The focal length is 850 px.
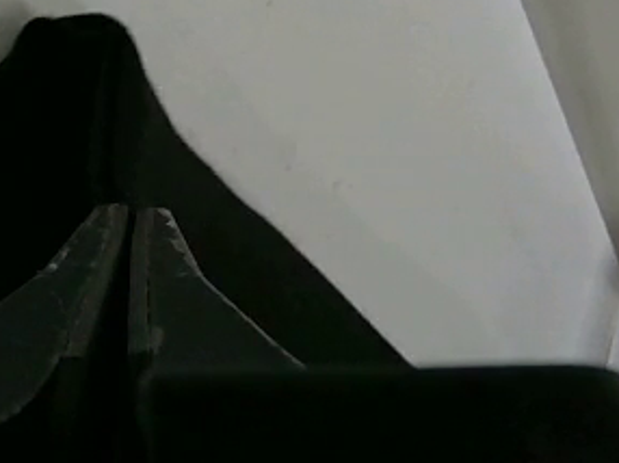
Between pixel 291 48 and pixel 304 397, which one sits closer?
pixel 304 397

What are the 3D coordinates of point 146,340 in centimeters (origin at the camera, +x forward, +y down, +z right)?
(8.5, 1.1, -1.7)

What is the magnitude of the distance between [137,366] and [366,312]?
0.34m

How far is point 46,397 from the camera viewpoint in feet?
0.22

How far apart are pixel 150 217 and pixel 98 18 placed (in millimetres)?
125

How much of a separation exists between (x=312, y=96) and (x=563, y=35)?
302 millimetres

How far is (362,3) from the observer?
371mm

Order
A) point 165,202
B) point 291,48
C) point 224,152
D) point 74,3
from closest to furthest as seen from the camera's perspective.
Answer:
1. point 74,3
2. point 165,202
3. point 224,152
4. point 291,48

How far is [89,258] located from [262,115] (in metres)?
0.21

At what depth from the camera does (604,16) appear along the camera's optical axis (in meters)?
0.56

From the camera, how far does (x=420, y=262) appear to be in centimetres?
45.5

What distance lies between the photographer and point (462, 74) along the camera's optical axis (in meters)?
0.47

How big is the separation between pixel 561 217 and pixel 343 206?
312mm

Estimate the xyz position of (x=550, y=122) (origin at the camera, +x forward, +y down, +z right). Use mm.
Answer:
(598, -75, 159)

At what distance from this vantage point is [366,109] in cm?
38.5

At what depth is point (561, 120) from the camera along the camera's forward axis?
24.38 inches

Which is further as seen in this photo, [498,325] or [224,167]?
[498,325]

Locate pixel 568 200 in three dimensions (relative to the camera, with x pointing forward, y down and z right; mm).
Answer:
(651, -25, 183)

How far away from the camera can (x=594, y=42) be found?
0.59 meters

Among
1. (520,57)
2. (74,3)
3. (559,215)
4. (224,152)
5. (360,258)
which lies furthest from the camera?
(559,215)

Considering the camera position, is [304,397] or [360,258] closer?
[304,397]

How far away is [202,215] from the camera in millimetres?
282

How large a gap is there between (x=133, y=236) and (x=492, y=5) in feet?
1.34
